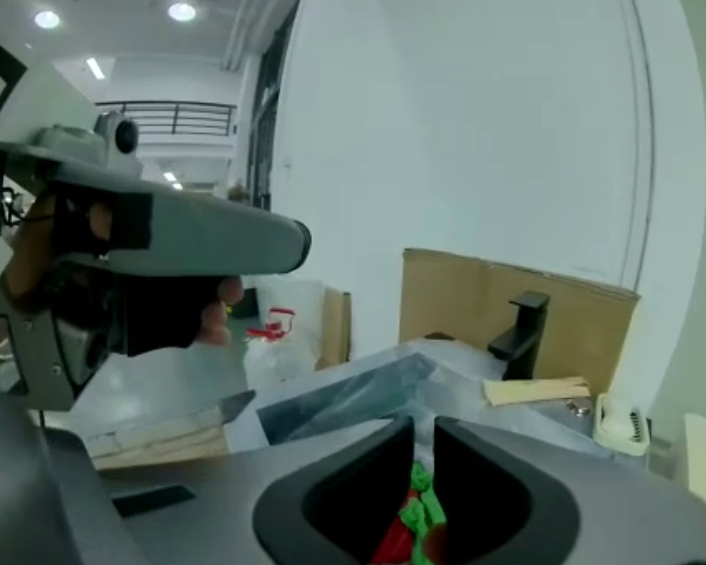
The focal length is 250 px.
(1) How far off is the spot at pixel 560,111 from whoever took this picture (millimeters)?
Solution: 335 mm
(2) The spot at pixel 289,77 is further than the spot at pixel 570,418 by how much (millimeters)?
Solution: 1609 mm
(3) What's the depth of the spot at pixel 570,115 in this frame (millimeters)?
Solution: 319 mm
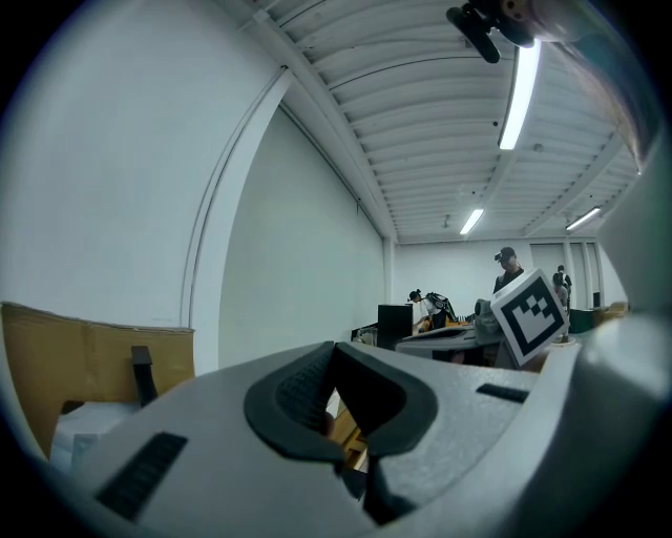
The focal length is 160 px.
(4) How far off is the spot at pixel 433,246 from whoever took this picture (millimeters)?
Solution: 4295 mm
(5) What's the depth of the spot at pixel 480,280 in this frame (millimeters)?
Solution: 3482 mm
